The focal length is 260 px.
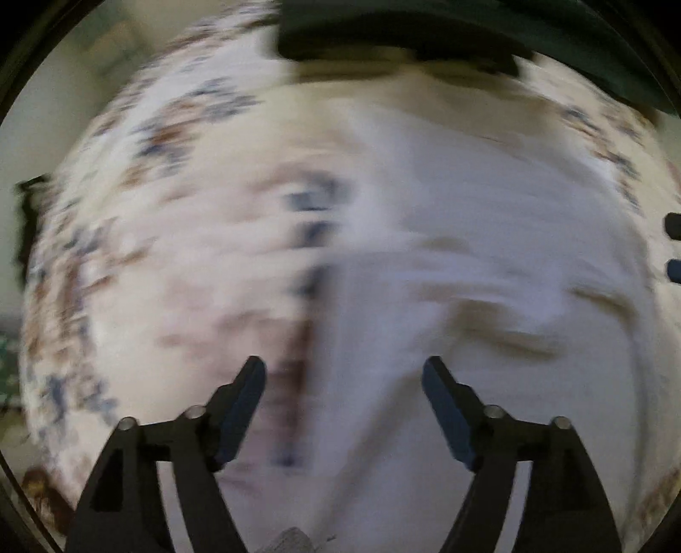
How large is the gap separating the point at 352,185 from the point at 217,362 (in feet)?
0.64

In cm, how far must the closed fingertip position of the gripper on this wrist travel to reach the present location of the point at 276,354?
7.8

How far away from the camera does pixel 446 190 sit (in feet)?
0.70

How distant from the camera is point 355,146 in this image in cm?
23.7

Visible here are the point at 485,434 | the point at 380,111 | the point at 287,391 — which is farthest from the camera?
the point at 380,111

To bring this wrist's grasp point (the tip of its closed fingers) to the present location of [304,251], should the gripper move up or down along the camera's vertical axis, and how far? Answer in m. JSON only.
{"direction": "up", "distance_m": 0.065}

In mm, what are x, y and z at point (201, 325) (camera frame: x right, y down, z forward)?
(-121, 32, 200)

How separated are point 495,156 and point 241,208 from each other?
0.891 ft

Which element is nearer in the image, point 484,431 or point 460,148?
point 484,431

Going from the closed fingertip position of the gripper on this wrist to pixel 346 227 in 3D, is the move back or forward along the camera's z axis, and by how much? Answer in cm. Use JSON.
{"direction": "forward", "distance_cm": 8.2}

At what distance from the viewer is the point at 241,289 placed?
20.5 cm

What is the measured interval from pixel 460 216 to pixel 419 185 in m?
0.05

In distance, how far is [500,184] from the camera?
0.693ft

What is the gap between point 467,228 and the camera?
205mm

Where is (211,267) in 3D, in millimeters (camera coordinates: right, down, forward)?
(-118, -19, 213)

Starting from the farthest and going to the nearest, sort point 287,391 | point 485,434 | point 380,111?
point 380,111
point 287,391
point 485,434

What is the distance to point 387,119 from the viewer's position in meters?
0.24

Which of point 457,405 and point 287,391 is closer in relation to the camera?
point 457,405

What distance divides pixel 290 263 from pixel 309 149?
13.0 cm

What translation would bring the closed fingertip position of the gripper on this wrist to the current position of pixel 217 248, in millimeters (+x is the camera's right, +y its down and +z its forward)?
(-114, -71, 88)

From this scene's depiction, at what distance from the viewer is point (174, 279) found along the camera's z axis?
0.21 m

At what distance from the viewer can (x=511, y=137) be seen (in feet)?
0.74

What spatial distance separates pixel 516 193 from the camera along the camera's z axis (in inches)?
8.16

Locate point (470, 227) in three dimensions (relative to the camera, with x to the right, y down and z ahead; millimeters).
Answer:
(113, -54, 205)

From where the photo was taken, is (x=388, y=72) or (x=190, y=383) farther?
(x=388, y=72)

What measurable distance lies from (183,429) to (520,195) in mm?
306

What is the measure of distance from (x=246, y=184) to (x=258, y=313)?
0.13m
